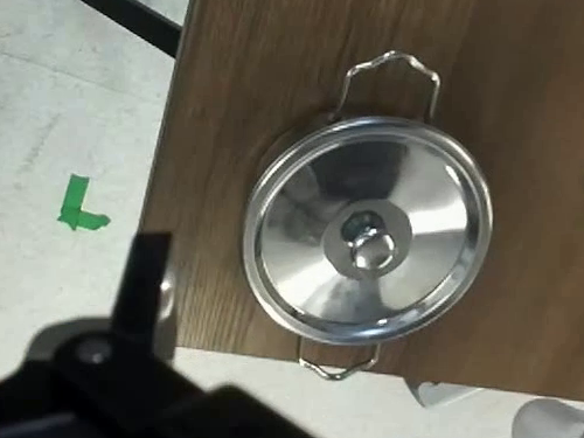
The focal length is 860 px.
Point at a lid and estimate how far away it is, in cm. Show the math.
Position in the image: (367, 214)
Opposite edges: (244, 230), (489, 230)
Size in the image = 489 - 244 = 245 px
Real size ~ 9.3 cm
Depth = focal length * real size / size in the image = 860 * 9.3 / 245 = 32.6 cm
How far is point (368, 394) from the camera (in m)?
1.161
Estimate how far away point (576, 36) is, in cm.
33.3
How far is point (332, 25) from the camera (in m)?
0.319
